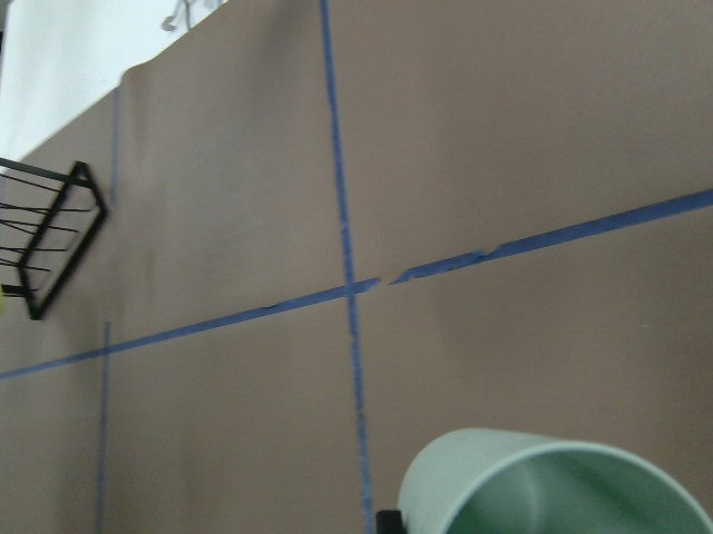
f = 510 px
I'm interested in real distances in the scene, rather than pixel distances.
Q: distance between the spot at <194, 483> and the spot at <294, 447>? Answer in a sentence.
The actual distance between the spot at <194, 483> and the spot at <294, 447> is close to 0.149 m.
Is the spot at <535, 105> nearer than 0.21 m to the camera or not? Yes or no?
No.
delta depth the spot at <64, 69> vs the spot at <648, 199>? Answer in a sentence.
From the camera, the spot at <64, 69> is more distant than the spot at <648, 199> by 0.839 m.
